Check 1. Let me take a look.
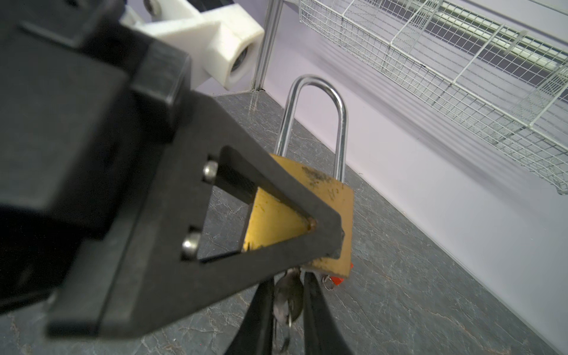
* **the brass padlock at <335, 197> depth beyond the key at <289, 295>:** 20 mm
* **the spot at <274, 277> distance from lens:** 91 mm
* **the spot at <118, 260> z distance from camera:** 45 mm
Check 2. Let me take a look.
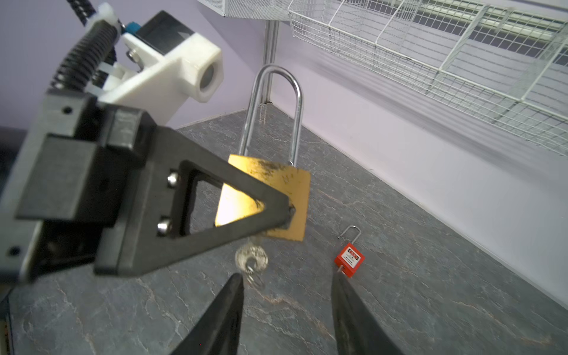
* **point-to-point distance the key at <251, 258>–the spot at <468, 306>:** 478 mm
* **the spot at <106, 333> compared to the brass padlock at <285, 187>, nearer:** the brass padlock at <285, 187>
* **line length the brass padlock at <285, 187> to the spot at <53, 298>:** 385 mm
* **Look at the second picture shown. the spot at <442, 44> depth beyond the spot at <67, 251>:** 348 mm
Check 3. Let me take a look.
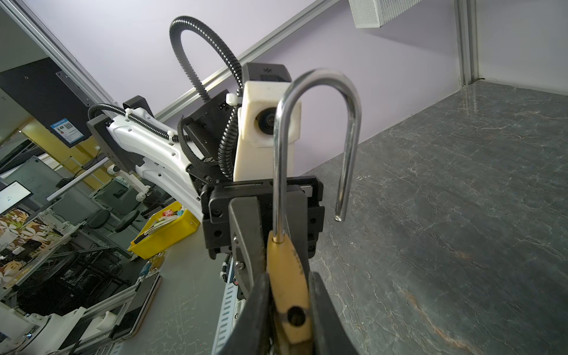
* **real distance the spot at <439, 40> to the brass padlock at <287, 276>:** 787 mm
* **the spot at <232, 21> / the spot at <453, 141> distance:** 631 mm
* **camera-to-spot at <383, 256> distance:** 360 mm
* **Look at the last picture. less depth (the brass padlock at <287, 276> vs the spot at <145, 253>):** the brass padlock at <287, 276>
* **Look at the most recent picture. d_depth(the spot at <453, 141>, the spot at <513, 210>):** 160 mm
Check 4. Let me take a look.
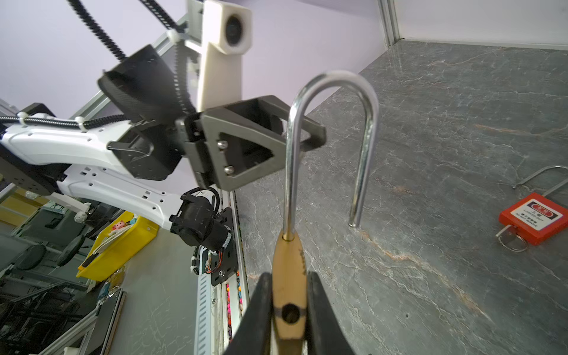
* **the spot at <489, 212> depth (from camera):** 269 mm
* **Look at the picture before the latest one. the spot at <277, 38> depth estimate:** 550 mm
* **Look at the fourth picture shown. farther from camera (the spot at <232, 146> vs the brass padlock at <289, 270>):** the spot at <232, 146>
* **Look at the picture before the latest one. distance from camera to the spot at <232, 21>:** 545 mm
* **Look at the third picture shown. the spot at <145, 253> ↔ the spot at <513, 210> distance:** 1092 mm
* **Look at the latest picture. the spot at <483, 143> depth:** 326 mm
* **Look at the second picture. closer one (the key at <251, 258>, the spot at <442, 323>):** the key at <251, 258>
